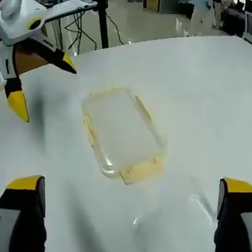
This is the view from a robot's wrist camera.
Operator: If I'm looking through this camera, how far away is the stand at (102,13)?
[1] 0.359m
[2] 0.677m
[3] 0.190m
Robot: 2
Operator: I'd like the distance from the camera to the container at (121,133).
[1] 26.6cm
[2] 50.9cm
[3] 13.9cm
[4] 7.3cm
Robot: 1
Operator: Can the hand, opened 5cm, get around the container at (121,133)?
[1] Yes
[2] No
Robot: 2
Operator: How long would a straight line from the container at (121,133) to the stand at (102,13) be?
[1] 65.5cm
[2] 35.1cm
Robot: 1
